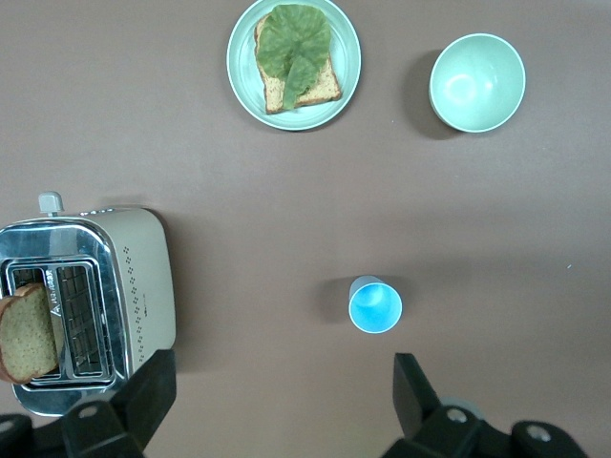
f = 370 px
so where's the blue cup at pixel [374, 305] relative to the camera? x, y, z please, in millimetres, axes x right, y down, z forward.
(108, 119, 605)

